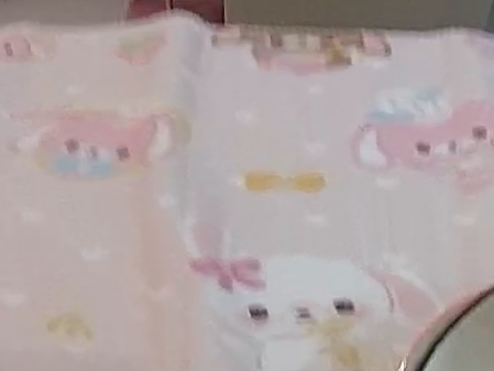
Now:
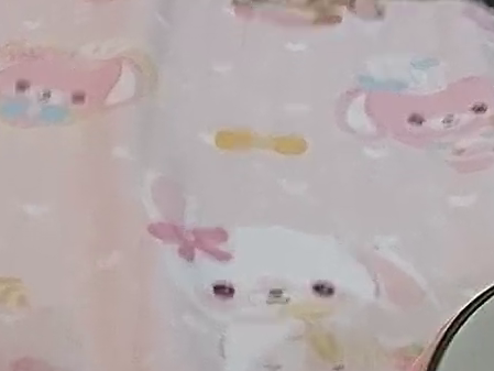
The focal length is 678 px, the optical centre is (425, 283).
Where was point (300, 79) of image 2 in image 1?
[317, 120]
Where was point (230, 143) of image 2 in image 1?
[257, 184]
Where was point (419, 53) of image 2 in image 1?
[425, 85]
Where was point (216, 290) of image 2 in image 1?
[252, 313]
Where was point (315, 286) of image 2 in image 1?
[337, 305]
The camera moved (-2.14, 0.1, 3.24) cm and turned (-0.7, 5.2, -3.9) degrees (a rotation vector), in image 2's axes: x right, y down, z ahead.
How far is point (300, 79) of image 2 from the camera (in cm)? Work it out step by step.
In image 1: (317, 120)
Lens distortion: too large to triangulate
Estimated depth: about 27.7 cm
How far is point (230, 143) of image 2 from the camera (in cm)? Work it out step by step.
In image 1: (257, 184)
Lens distortion: too large to triangulate
Estimated depth: about 24.7 cm
